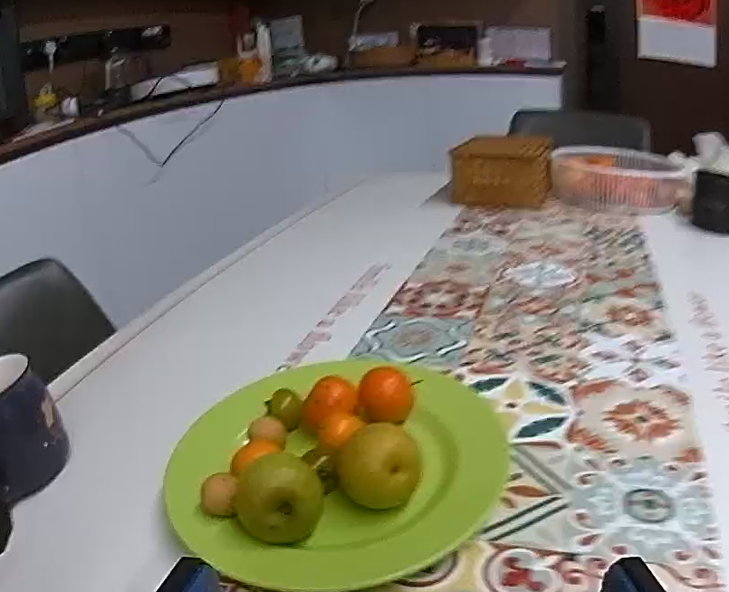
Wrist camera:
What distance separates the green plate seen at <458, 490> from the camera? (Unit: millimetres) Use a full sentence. The estimated depth of the green plate seen at <458, 490> from the camera is 304 millimetres.
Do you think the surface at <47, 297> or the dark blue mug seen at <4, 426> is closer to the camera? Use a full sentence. Between the dark blue mug seen at <4, 426> and the surface at <47, 297>, the nearer to the camera turns out to be the dark blue mug seen at <4, 426>.
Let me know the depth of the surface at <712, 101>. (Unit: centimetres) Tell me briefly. The surface at <712, 101> sits 194.4 centimetres from the camera.
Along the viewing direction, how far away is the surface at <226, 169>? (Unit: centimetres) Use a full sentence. The camera is separated from the surface at <226, 169> by 158.5 centimetres.
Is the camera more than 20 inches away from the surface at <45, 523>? no
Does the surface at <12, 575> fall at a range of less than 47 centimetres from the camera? yes
